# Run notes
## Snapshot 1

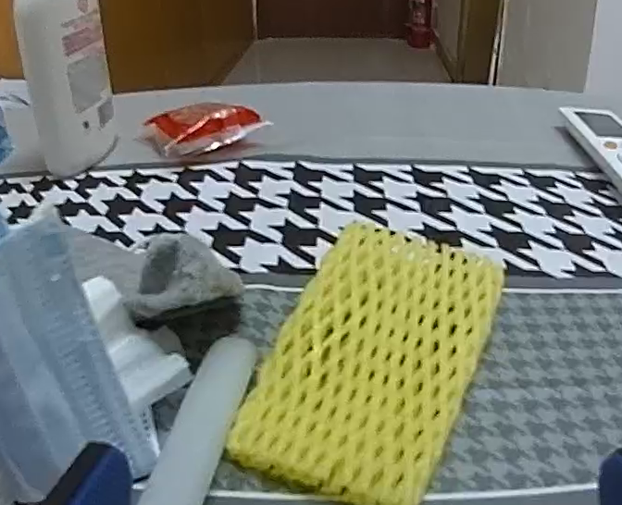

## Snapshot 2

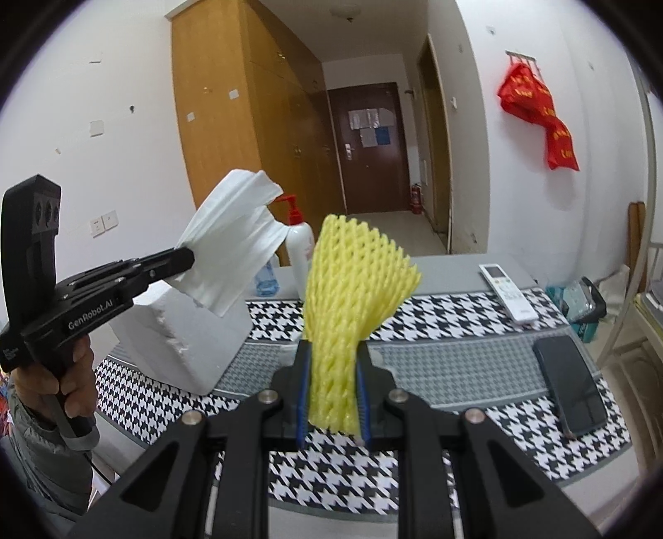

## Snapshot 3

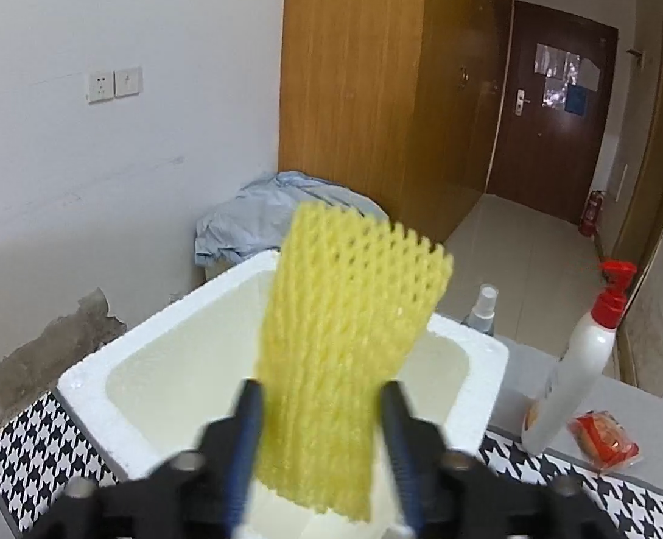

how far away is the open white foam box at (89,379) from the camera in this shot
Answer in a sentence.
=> The depth is 14.8 centimetres.
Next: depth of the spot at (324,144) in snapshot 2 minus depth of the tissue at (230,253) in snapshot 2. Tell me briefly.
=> by 268.6 centimetres
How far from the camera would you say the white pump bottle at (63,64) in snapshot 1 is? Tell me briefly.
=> About 32.5 centimetres from the camera.
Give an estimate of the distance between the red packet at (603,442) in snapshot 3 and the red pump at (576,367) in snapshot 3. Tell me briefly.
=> Roughly 13.0 centimetres in a straight line.
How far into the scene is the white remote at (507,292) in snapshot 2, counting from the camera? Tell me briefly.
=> 36.7 centimetres or so.
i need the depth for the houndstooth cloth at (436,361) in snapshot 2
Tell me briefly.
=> Maybe 30.8 centimetres.
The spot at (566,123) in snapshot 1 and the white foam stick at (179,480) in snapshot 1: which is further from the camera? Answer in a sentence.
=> It's the spot at (566,123) in snapshot 1.
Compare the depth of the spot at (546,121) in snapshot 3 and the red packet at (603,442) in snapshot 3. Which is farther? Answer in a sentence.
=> The spot at (546,121) in snapshot 3, it's more distant.
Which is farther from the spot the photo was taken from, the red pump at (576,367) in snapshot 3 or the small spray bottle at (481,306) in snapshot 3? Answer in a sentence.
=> It's the small spray bottle.
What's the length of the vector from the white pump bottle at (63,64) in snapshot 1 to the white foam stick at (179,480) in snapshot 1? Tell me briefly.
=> Best guess: 27.8 centimetres.
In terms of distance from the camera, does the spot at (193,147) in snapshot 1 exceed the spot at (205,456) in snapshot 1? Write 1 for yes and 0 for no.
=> 1
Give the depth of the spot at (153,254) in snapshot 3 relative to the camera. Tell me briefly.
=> Looks like 119.9 centimetres.
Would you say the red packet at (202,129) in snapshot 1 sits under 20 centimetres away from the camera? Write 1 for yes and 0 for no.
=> 0
